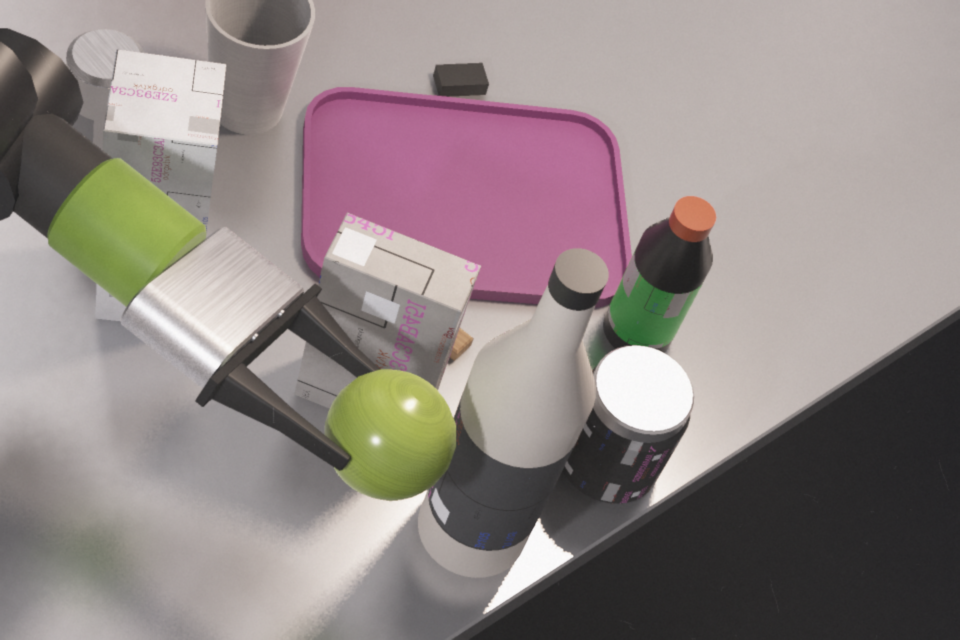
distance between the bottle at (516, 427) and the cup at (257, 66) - 40 cm
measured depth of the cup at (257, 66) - 127 cm
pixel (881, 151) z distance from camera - 148 cm
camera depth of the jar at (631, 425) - 115 cm
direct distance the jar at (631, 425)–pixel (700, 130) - 38 cm
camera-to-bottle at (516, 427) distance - 102 cm
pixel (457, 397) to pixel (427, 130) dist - 25 cm
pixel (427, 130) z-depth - 138 cm
